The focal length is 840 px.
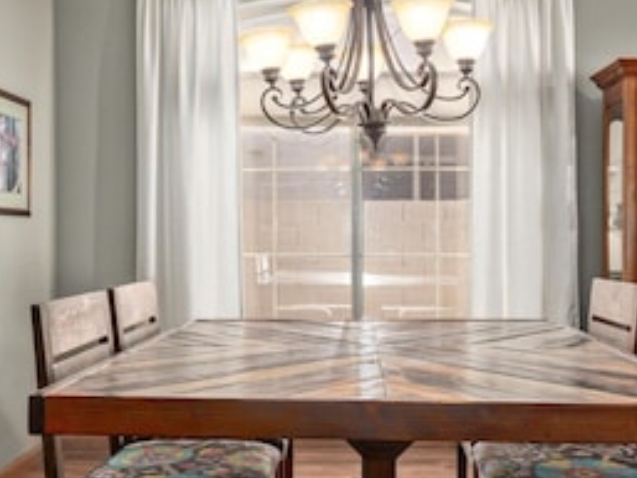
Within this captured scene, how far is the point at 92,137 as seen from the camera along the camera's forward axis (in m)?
4.29

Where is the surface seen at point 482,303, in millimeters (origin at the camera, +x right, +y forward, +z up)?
(805, 4105, -318)

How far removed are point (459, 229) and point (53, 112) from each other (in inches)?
84.5

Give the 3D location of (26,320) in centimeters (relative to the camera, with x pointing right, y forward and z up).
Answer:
(-133, 385, -37)

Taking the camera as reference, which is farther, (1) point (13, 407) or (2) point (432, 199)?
(2) point (432, 199)

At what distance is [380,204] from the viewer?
172 inches

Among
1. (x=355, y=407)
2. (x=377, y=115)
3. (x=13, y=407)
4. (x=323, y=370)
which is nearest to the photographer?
(x=355, y=407)

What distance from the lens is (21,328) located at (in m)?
3.76

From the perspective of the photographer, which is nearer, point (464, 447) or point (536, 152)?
point (464, 447)

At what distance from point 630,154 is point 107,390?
9.13 ft

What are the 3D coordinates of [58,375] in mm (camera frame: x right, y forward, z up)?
(-587, 1912, -309)

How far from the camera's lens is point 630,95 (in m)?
3.67

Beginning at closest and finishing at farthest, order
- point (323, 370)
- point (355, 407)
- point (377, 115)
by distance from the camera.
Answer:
1. point (355, 407)
2. point (323, 370)
3. point (377, 115)

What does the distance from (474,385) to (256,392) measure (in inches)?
17.2

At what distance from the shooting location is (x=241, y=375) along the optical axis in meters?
1.81

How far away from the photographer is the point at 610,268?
3971 mm

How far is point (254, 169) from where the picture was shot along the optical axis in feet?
14.6

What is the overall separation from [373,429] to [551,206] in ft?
9.26

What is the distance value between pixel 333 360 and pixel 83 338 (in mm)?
636

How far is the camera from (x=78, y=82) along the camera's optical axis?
429 cm

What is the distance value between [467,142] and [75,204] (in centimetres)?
203

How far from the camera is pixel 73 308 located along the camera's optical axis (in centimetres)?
208

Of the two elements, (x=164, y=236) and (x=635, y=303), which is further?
(x=164, y=236)
